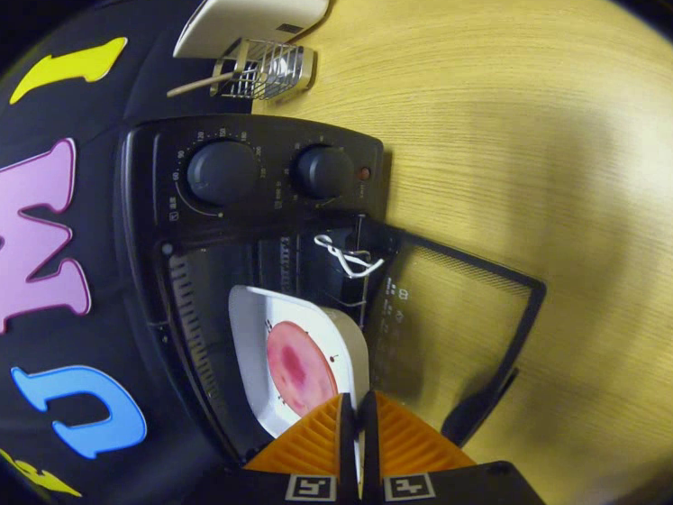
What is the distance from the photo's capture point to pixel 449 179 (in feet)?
0.58

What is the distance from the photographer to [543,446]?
0.13 meters

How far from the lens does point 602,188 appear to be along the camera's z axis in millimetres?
109

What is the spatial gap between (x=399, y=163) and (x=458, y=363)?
0.18 m

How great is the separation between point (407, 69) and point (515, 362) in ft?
0.86

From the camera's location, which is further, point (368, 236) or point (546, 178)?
point (368, 236)

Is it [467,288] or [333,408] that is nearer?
[333,408]

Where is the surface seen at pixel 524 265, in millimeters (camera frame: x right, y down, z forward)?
(111, 7, 146)

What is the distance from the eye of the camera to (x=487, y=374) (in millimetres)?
168

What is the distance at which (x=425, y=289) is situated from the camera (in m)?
0.20

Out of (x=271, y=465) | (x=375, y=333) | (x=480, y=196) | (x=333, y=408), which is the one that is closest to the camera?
(x=271, y=465)

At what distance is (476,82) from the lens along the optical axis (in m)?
0.15

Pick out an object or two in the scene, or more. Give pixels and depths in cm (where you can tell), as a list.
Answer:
- open toaster oven [246,241]
- worktop [587,214]: 11.7 cm

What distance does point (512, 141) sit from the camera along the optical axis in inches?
5.62

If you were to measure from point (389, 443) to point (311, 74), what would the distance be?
373 mm

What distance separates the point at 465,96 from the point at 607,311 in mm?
184

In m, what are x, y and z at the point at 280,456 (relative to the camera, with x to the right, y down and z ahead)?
(-0.022, 0.080, 0.075)

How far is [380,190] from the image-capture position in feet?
0.71
